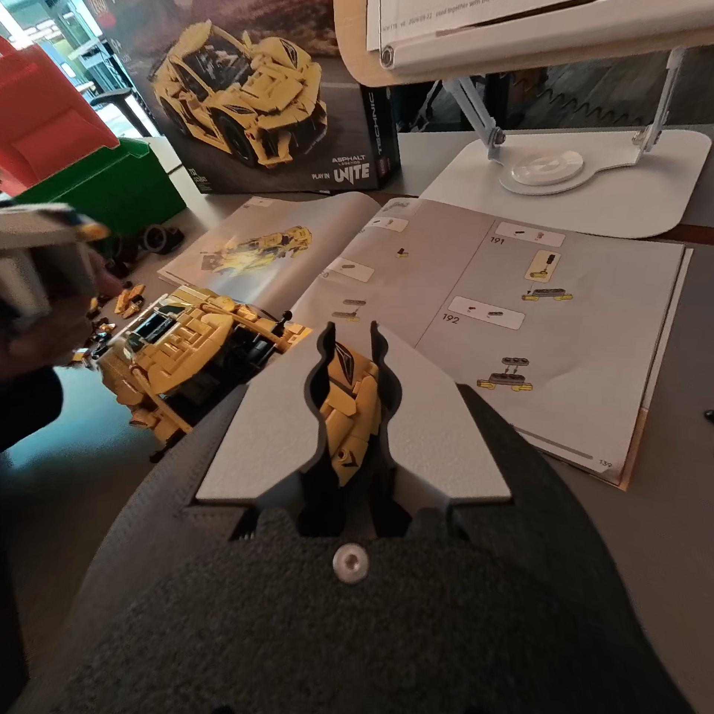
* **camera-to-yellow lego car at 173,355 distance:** 20.3 centimetres
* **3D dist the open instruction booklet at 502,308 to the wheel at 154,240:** 51.1 centimetres
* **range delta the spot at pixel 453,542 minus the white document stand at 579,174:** -23.2 centimetres
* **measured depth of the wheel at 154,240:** 46.9 centimetres
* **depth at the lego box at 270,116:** 37.9 centimetres
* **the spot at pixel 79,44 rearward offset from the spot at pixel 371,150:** 303.9 centimetres
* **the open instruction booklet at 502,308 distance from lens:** 22.8 centimetres
